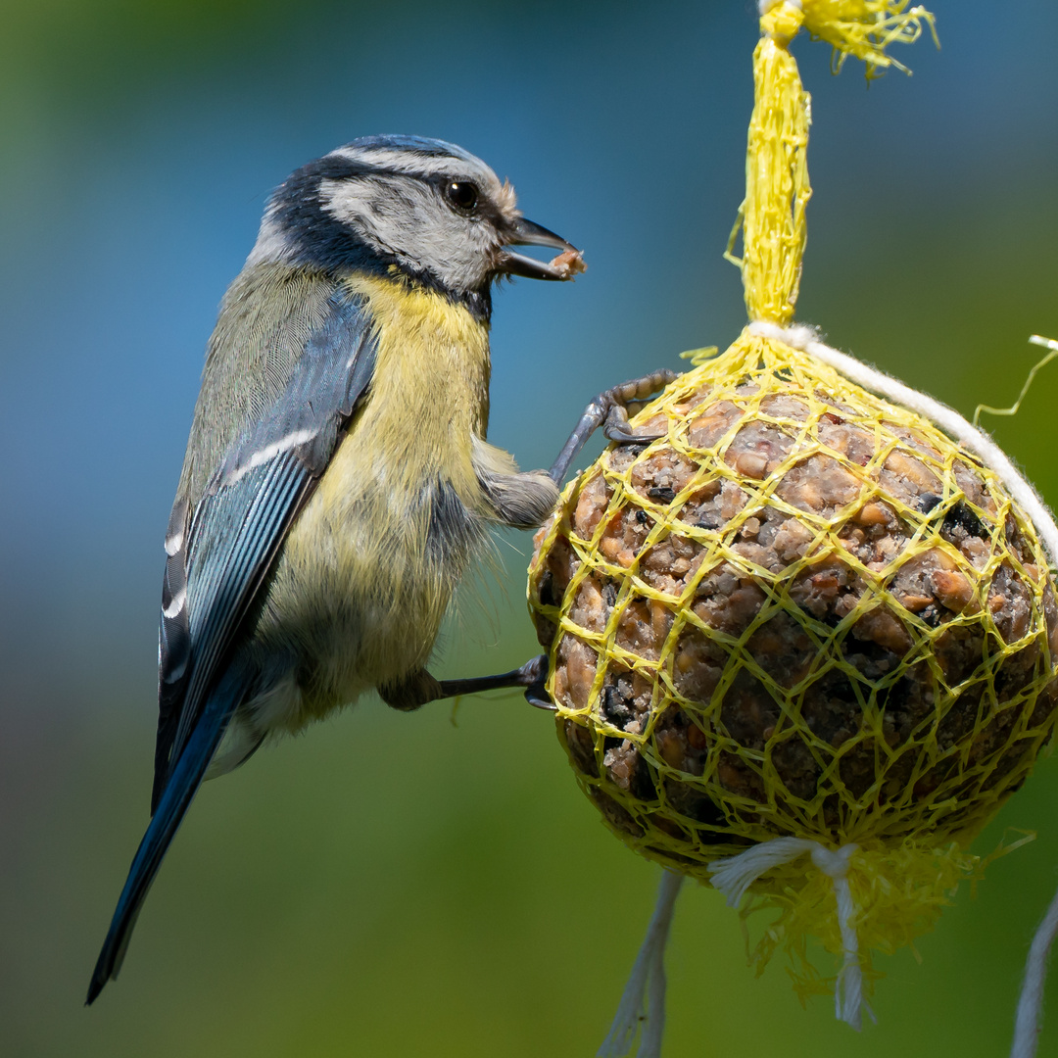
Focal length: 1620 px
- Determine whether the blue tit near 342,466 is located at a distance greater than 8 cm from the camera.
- Yep.
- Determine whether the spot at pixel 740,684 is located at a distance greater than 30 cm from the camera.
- Nope.
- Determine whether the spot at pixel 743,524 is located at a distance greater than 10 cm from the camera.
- Yep.
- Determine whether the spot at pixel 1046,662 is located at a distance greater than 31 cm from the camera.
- Nope.
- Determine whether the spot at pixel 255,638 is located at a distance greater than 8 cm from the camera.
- Yep.
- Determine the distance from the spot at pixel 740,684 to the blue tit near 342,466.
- 6.0 cm.
